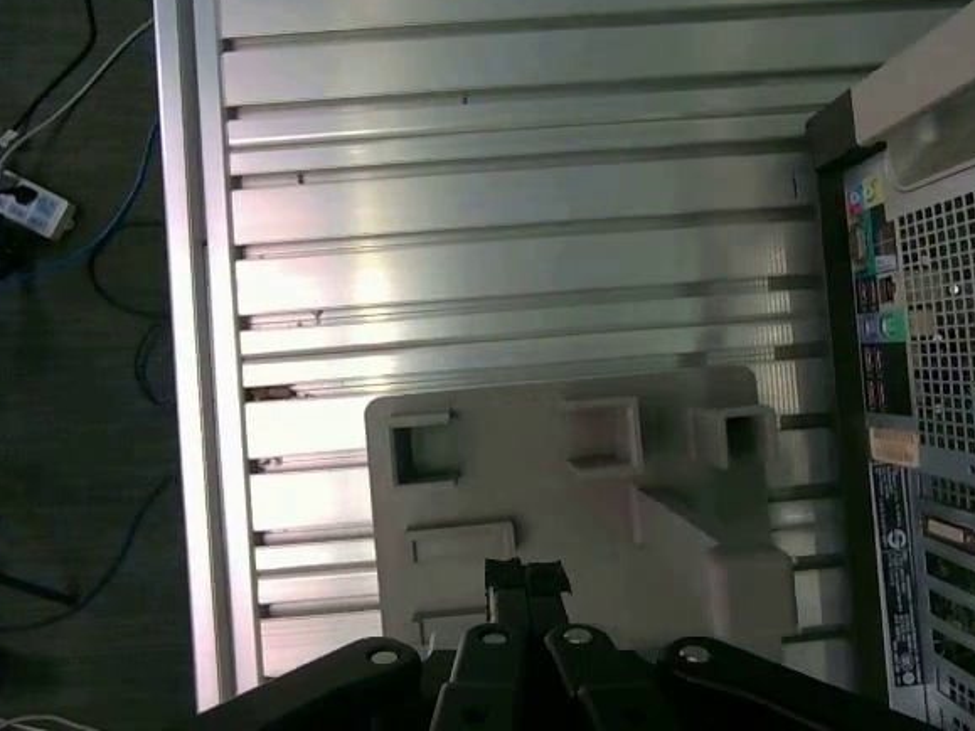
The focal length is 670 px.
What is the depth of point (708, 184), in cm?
37.9
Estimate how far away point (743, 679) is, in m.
0.101
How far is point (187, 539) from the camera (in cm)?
36.6
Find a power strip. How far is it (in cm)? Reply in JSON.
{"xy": [12, 201], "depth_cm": 116.0}
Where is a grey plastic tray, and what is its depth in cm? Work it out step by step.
Position in the image: (620, 512)
Endpoints: (376, 547), (768, 511)
Size in pixels = √((768 − 376)² + (547 − 511)²) = 394 px
True size ≈ 21.7 cm
Distance from the camera = focal length × true size / size in pixels = 670 × 21.7 / 394 = 36.9 cm
